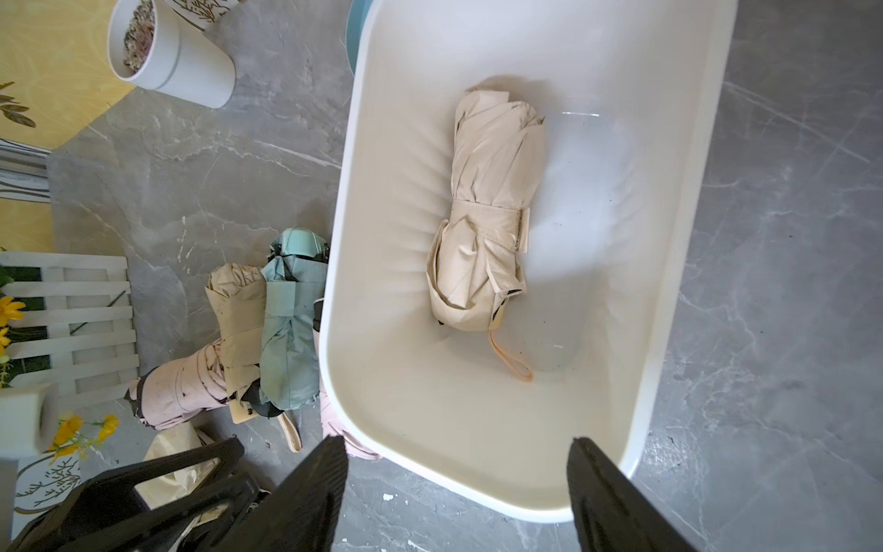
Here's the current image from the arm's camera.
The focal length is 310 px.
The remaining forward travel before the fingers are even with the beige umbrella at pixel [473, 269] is 0.146 meters.
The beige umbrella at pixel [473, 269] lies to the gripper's right.
